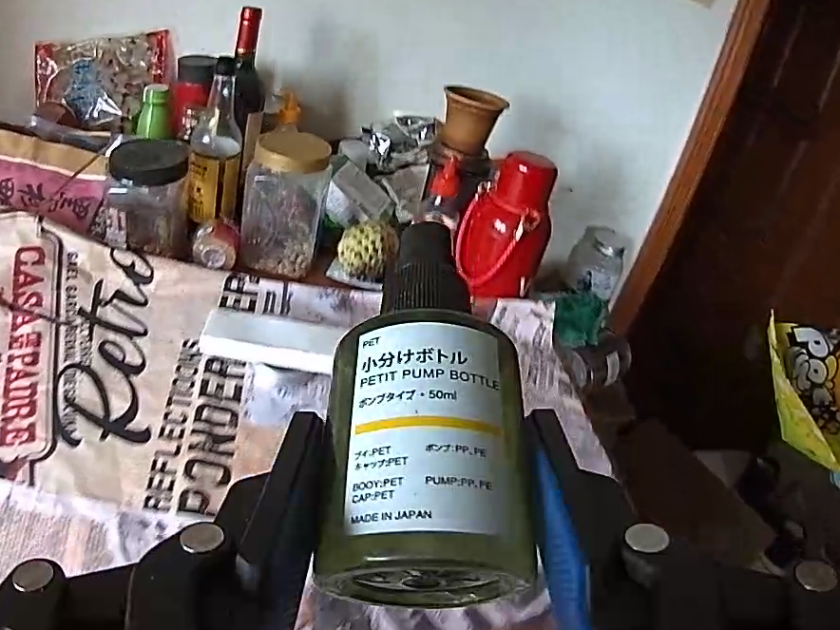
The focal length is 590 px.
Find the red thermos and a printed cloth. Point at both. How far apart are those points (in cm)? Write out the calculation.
Red thermos: pixel (506, 225), depth ≈ 66.0 cm
Printed cloth: pixel (65, 420), depth ≈ 43.4 cm
Gap in the image plane ≈ 45.1 cm
Depth gap = 66.0 - 43.4 = 22.6 cm
Total distance = √(gap in the image plane² + depth gap²) = √(45.1² + 22.6²) = 50.4 cm
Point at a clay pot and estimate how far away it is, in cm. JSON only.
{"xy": [473, 116], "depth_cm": 69.7}
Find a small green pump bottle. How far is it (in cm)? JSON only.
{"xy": [426, 458], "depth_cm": 9.3}
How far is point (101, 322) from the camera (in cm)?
54.3
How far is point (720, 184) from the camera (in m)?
1.80
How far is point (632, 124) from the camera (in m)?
0.98
